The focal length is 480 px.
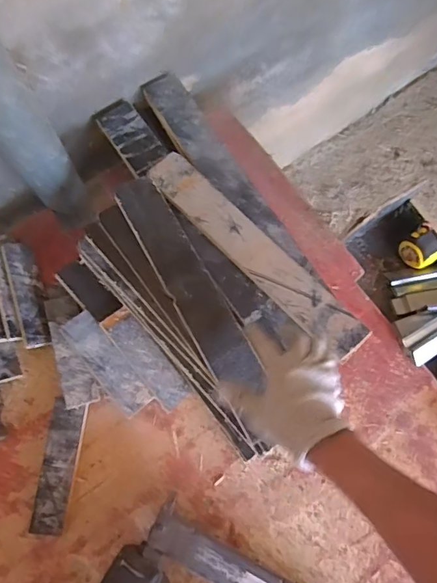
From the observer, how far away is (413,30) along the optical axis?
130.0cm

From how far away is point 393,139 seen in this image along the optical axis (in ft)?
4.92

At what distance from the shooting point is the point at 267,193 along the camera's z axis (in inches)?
31.86

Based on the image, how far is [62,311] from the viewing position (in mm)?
721

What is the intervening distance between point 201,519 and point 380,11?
1.12m

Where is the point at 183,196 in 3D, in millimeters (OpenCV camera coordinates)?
(-53, -141, 704)

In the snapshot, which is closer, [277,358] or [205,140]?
[277,358]

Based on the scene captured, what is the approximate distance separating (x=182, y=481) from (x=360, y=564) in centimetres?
27.0

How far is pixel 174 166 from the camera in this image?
2.350 ft

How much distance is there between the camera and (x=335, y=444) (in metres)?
0.47

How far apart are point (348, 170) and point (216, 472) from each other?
109.9cm

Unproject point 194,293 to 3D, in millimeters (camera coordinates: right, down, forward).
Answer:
(-32, 2, 638)

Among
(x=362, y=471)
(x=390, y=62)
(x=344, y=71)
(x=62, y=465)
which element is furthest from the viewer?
(x=390, y=62)

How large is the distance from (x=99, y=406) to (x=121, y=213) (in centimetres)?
29.0

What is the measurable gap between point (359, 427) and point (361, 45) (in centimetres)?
93.1

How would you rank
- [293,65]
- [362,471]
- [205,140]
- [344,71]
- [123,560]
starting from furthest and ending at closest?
[344,71] > [293,65] > [205,140] > [123,560] > [362,471]

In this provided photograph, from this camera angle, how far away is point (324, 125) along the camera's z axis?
1409 mm

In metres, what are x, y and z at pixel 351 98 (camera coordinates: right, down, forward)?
(0.392, -0.569, 1.391)

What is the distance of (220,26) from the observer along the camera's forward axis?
2.612 ft

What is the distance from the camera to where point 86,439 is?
2.311ft

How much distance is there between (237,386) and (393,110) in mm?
1369

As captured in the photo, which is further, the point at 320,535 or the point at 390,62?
the point at 390,62
